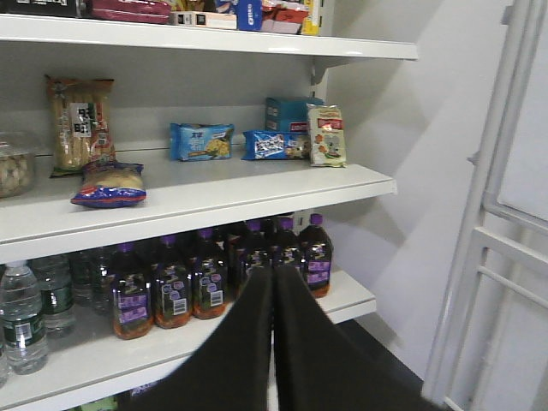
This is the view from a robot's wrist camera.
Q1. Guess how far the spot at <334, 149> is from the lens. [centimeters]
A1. roughly 106.0 centimeters

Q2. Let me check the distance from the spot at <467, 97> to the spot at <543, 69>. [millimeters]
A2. roughly 472 millimeters

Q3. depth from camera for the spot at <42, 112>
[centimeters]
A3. roughly 89.2 centimeters

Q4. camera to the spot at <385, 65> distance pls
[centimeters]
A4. roughly 119.6 centimeters

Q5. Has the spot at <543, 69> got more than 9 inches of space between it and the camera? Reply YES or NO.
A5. YES

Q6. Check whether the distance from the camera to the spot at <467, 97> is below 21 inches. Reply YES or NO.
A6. NO

